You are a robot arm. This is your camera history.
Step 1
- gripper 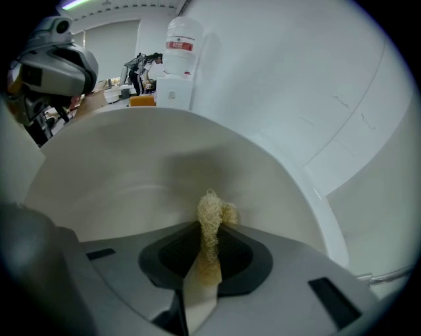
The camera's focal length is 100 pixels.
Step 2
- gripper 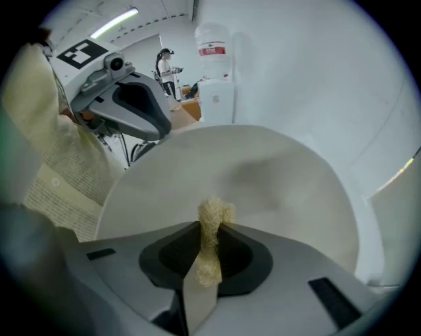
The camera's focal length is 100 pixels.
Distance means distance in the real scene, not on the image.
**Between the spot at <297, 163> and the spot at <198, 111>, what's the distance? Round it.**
142 cm

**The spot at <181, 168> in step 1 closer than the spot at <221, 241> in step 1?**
no

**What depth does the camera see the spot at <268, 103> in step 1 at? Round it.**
26 cm

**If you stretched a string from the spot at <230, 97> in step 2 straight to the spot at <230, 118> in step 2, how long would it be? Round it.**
20 cm

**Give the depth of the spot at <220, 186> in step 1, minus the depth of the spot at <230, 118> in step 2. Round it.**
-76 cm

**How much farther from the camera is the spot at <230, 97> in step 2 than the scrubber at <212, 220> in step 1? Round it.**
63 cm

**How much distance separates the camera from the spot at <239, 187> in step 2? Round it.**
17 cm

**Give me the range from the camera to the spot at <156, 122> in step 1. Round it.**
10 cm

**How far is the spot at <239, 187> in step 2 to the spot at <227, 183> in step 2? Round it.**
2 cm

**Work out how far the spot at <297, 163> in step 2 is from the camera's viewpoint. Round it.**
13 cm

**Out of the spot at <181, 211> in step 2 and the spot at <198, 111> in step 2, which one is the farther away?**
the spot at <198, 111> in step 2

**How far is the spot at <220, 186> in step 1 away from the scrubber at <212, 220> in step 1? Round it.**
5 cm

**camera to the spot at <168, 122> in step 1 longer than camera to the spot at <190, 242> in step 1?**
yes

